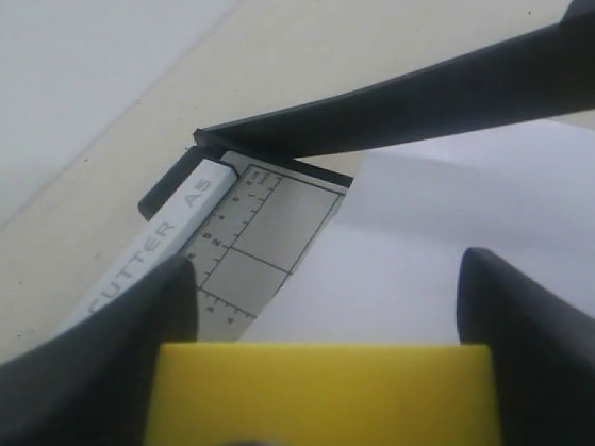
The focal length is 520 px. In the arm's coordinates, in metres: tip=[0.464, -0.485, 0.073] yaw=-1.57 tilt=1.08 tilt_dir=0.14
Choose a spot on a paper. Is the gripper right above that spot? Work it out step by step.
Paper: pixel (500, 215)
Spot straight below the gripper: (393, 423)
Gap right in the image ≈ 0.052 m
Gap up in the image ≈ 0.072 m
Image right, in the arm's axes = (cos(yaw), sin(yaw)) = (cos(-1.57), sin(-1.57)) = (0.001, -1.000)
Image up, in the arm's axes = (-sin(yaw), cos(yaw)) = (1.000, 0.001)
Move = gap right × image right + gap up × image up = 0.052 × (0.001, -1.000) + 0.072 × (1.000, 0.001) = (0.072, -0.052) m
Target = tip + move = (0.464, -0.485) + (0.072, -0.052) = (0.536, -0.537) m
Length of the move = √(0.072² + (-0.052)²) = 0.089 m
Lined up (within 0.02 m)? 0.089 ≥ 0.02, so no
